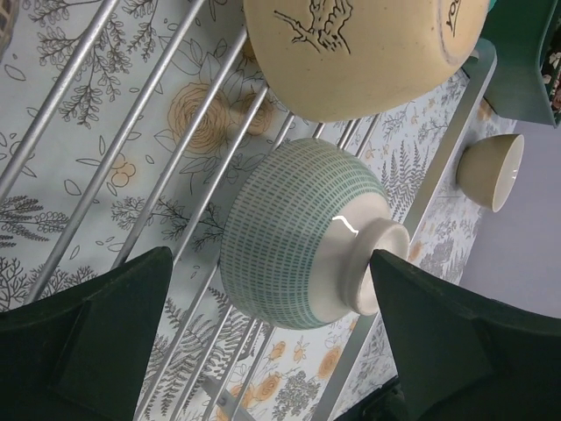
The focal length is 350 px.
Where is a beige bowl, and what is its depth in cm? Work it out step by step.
Position in the image: (489, 164)
Endpoints: (475, 202), (500, 135)
Size in pixels = √((500 - 475)² + (202 - 135)²) = 72 px
True size ≈ 9.7 cm
Depth = focal length · true size / size in pixels = 350 · 9.7 / 72 = 47.2 cm
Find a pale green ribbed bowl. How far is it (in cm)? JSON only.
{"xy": [287, 203], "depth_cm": 14.3}
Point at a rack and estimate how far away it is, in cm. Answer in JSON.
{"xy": [215, 386], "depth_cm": 26.2}
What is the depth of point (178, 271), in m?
0.209
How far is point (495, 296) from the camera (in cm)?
72.5
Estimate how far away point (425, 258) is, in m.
0.535
